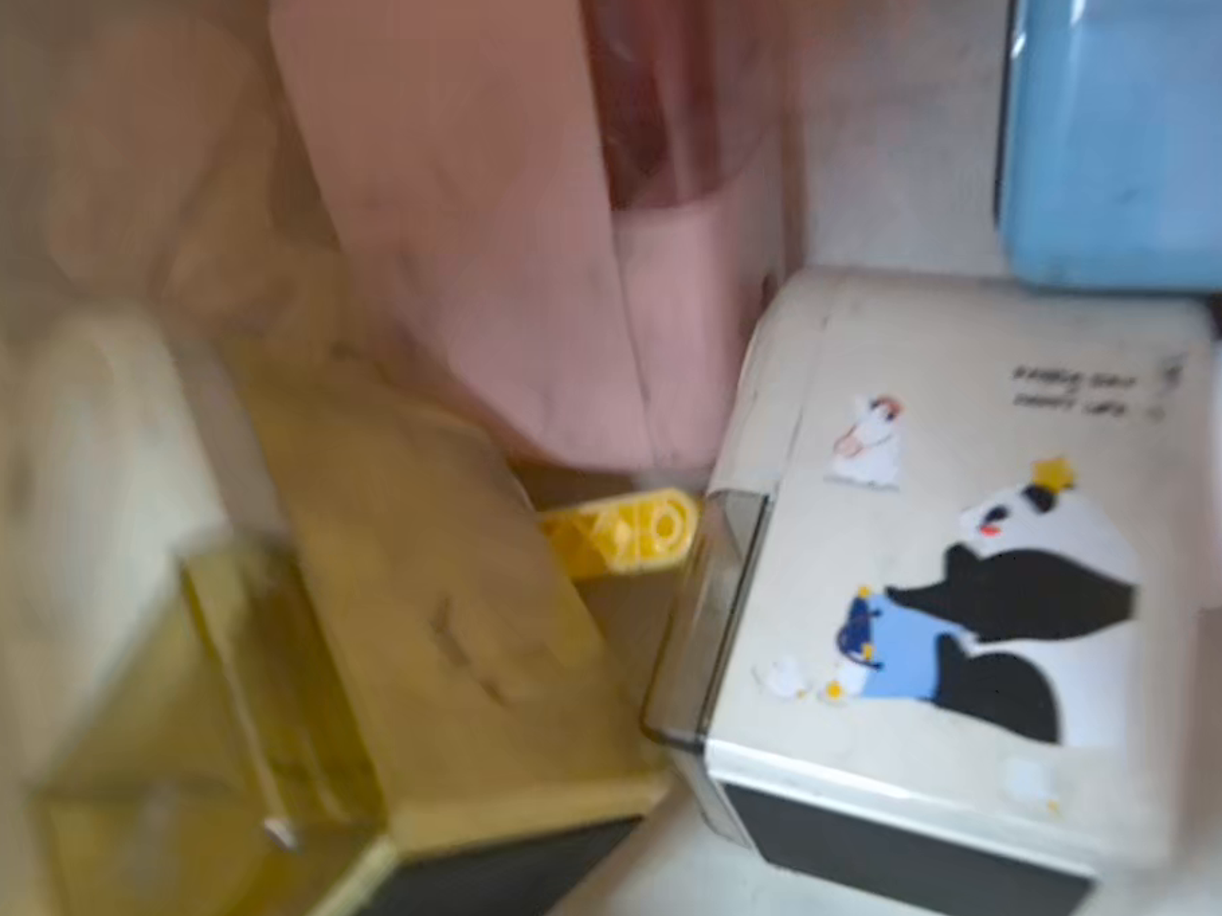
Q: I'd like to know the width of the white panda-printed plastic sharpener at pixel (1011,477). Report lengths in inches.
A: 2.5 inches
